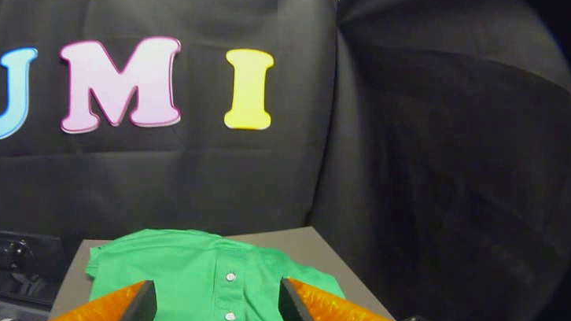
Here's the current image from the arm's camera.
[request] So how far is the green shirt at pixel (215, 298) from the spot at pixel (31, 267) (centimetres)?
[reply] 37.0 cm.
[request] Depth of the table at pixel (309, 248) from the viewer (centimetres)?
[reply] 36.8 cm.
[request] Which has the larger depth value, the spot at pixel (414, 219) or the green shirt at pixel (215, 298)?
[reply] The spot at pixel (414, 219).
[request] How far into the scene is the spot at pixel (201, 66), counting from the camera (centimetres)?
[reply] 71.1 cm.
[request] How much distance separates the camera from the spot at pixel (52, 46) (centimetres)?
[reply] 43.3 cm.
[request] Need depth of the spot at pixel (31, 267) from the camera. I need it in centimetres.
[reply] 24.3 cm.
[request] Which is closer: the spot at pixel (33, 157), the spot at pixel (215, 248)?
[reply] The spot at pixel (215, 248).
